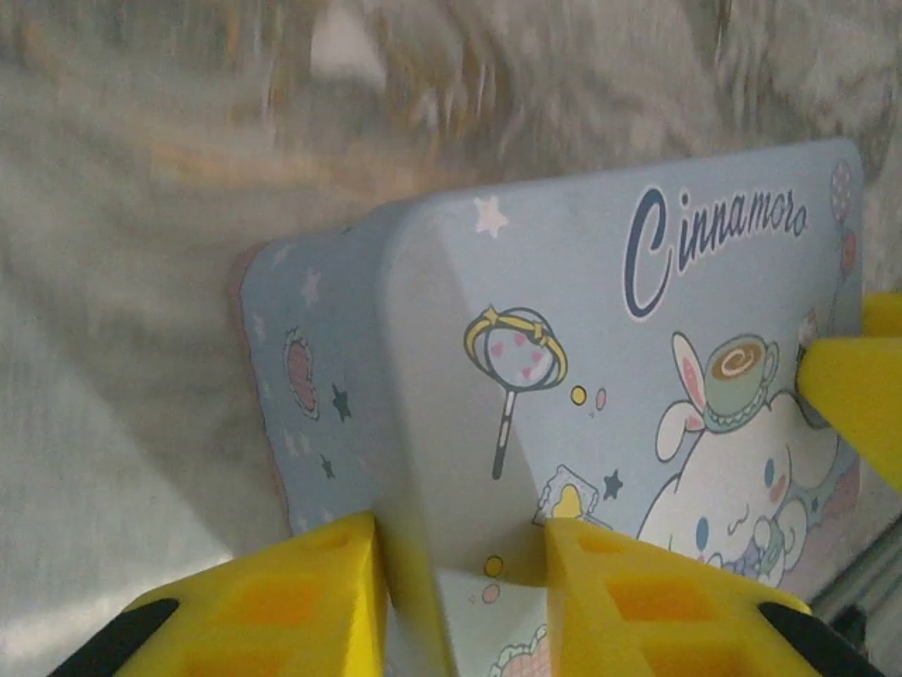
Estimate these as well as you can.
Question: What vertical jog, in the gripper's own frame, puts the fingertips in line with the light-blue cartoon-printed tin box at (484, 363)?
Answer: 3.3 cm up in the wrist view.

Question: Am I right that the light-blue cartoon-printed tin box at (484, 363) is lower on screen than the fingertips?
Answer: No.

